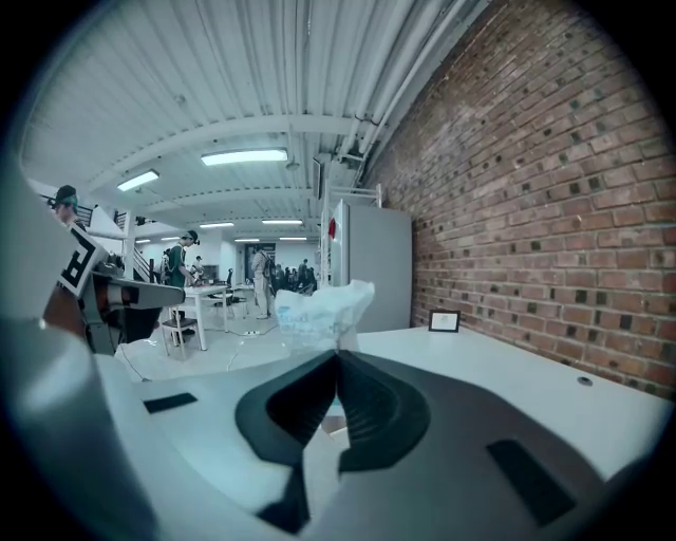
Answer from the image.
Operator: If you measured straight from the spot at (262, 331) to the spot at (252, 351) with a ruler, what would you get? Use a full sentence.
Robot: A straight line from the spot at (262, 331) to the spot at (252, 351) would be 0.70 m long.
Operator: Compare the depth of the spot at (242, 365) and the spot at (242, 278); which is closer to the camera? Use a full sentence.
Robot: Of the spot at (242, 278) and the spot at (242, 365), the one nearer the lens is the spot at (242, 365).
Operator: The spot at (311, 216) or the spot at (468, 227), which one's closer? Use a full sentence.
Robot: Of the spot at (468, 227) and the spot at (311, 216), the lower depth value goes to the spot at (468, 227).
